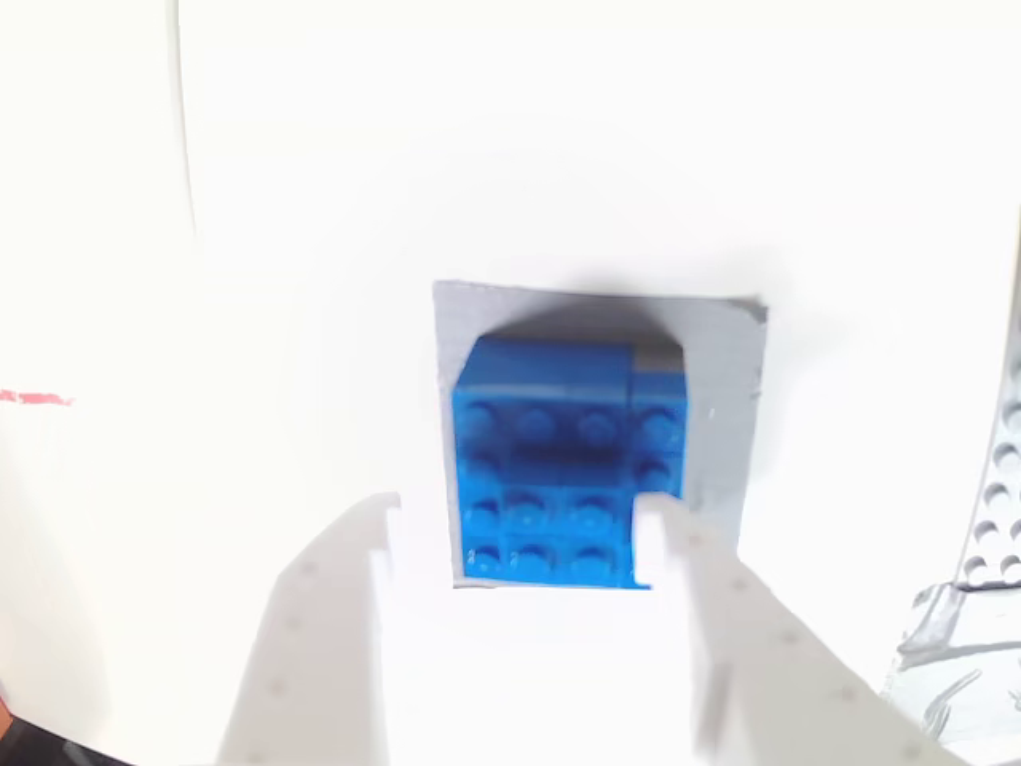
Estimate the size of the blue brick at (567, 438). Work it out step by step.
Actual span: about 4.0 cm
Opposite edges: (560, 585), (572, 344)
Span in pixels = sqrt((572 - 560)^2 + (585 - 344)^2) = 241 px
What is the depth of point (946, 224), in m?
0.130
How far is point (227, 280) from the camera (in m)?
0.155
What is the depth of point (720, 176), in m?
0.134
